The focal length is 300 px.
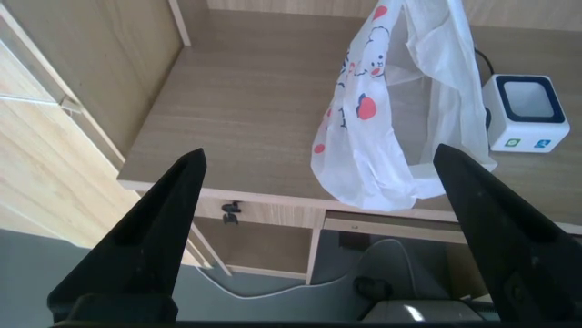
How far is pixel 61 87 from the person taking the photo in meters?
0.390

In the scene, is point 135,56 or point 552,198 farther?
point 135,56

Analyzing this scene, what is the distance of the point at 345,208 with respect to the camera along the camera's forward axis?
1.471 ft

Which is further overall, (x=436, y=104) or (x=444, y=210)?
(x=436, y=104)

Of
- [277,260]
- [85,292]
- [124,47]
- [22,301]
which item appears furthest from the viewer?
[22,301]

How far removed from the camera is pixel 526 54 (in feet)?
2.088

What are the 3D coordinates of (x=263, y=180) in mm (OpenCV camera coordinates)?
(-38, 16, 456)

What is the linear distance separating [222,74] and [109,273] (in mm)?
568

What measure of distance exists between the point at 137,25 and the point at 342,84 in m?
0.353

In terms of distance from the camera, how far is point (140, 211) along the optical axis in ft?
0.299

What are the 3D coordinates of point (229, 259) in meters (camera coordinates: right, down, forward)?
(-0.194, 0.291, 0.997)

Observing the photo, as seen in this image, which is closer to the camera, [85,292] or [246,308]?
[85,292]

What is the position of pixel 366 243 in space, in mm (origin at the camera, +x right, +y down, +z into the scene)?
(291, 275, 1140)

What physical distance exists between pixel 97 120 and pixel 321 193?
1.146 ft

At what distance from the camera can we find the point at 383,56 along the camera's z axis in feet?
1.211

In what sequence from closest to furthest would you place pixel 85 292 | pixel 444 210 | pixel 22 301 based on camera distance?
pixel 85 292 < pixel 444 210 < pixel 22 301

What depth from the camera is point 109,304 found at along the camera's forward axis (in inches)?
2.61

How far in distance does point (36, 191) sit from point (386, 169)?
0.756m

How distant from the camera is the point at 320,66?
607mm

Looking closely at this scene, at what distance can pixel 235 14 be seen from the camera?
2.331ft

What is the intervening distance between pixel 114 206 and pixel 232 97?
0.377 m

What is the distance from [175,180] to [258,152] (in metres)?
0.380

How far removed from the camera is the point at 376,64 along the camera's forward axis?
367mm
